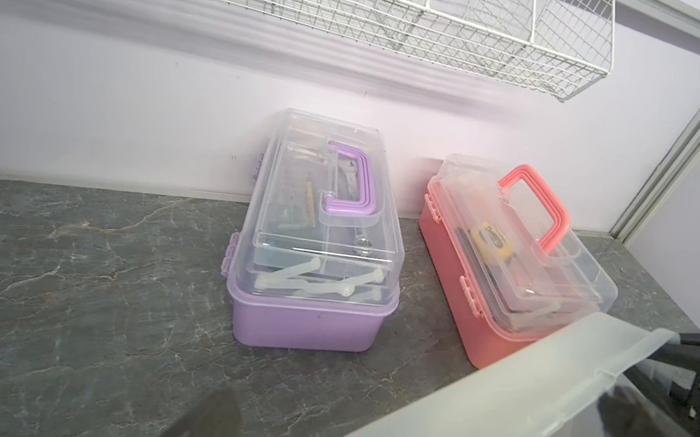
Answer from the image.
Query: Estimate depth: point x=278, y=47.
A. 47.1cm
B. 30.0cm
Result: A
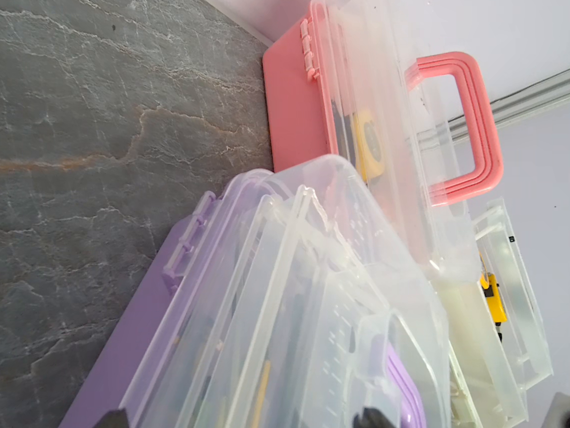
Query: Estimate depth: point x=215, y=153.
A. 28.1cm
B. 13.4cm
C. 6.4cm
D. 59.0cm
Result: A
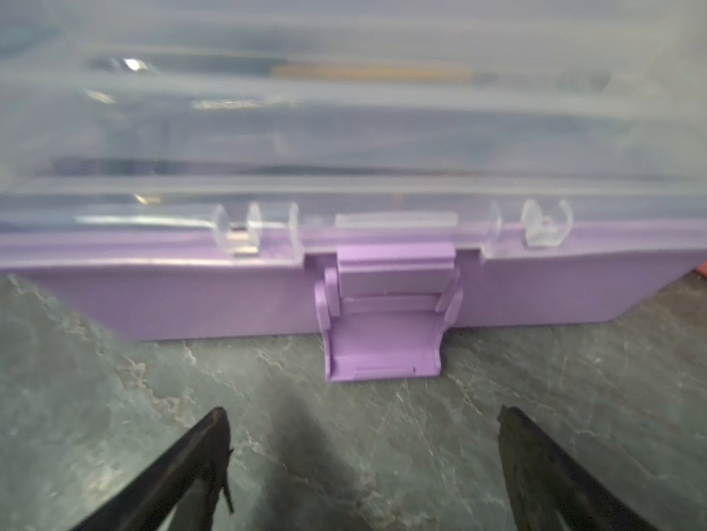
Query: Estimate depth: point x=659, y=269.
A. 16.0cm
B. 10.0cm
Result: B
